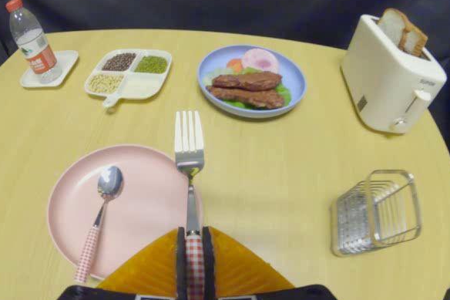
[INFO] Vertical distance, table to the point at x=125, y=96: 17 millimetres
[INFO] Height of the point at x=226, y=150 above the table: 0 millimetres
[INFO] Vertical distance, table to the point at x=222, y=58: 16 millimetres
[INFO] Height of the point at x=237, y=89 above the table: 25 millimetres
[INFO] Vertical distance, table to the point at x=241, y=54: 19 millimetres
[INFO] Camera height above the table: 318 millimetres
